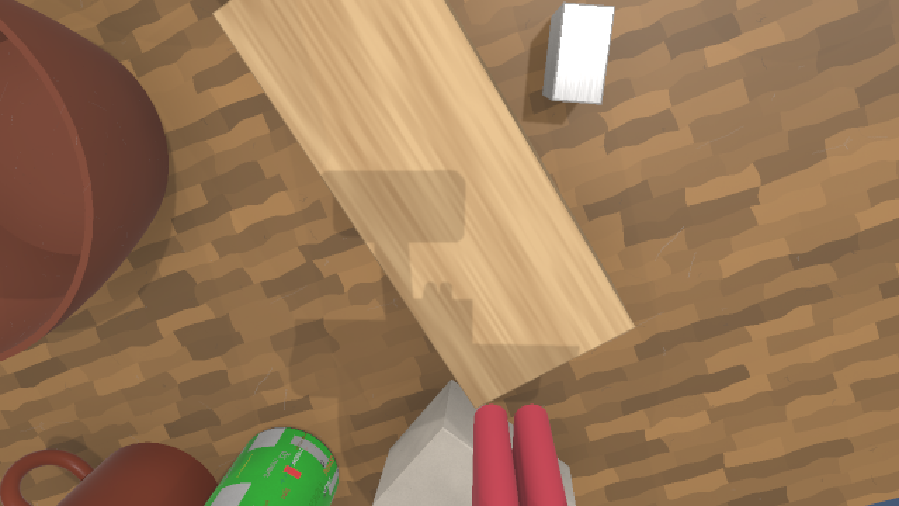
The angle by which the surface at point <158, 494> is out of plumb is 1°.
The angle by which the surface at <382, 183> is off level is 0°.
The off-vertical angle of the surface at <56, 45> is 9°.
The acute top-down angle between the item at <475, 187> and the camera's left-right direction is 58°.
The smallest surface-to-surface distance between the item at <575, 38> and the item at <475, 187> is 18mm.
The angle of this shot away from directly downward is 17°.
